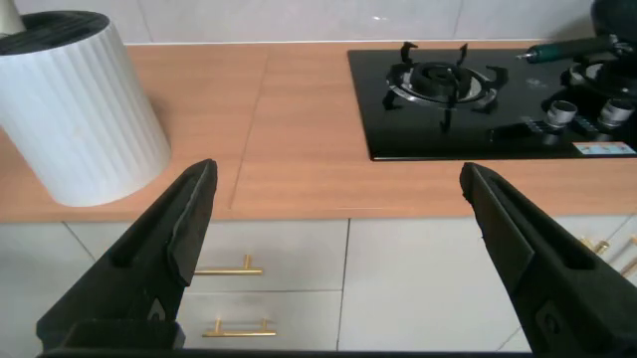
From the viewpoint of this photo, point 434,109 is 58 centimetres away.
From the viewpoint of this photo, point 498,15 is 81 centimetres away.
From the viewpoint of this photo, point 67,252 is 47 centimetres away.
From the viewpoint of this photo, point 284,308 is 65 centimetres away.
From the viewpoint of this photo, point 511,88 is 64 centimetres away.
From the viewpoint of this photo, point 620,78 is 55 centimetres away.
